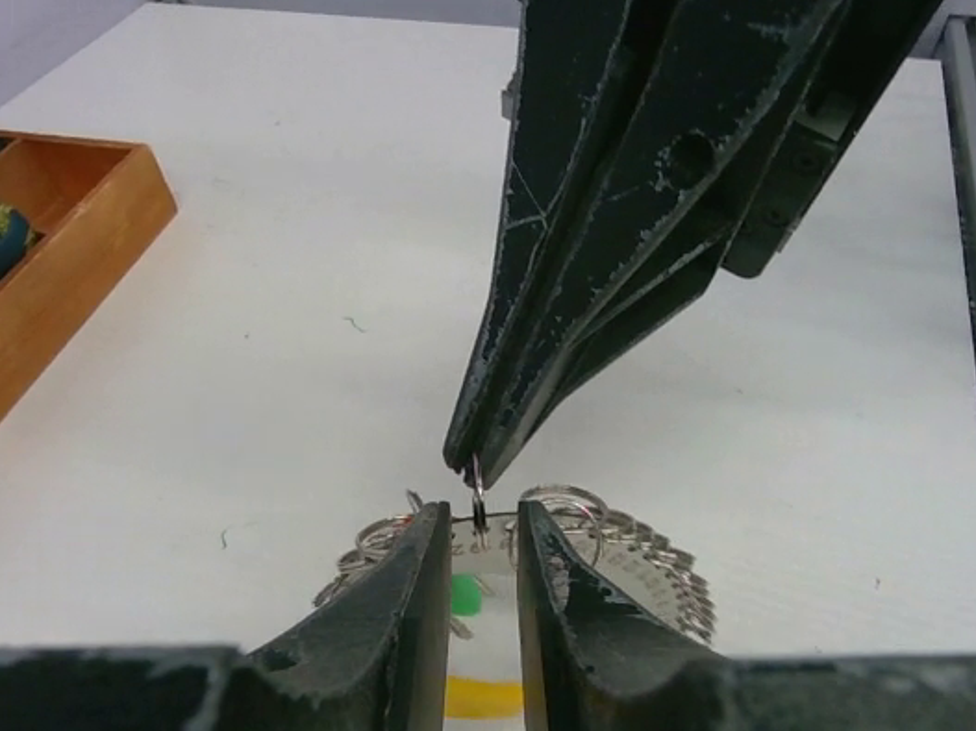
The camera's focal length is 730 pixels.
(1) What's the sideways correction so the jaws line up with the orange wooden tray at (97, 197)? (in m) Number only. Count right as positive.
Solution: -0.212
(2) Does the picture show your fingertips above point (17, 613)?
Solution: yes
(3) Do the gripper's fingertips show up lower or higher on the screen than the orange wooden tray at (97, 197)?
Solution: lower
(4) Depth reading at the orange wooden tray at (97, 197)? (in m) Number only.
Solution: 0.392
